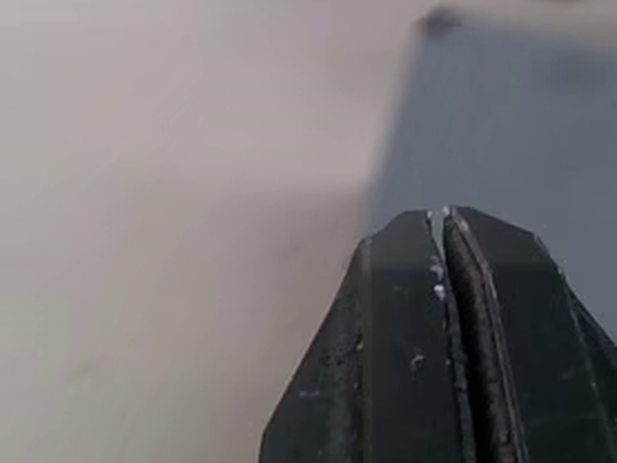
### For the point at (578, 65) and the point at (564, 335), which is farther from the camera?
the point at (578, 65)

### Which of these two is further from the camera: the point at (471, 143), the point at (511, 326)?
the point at (471, 143)

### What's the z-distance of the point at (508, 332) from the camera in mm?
69 mm

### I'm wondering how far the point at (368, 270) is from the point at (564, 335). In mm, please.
18 mm

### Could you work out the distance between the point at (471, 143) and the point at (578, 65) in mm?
37 mm

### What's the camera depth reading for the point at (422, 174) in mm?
164 mm

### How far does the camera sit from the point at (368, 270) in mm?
78 mm

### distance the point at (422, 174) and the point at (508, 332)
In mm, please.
97 mm

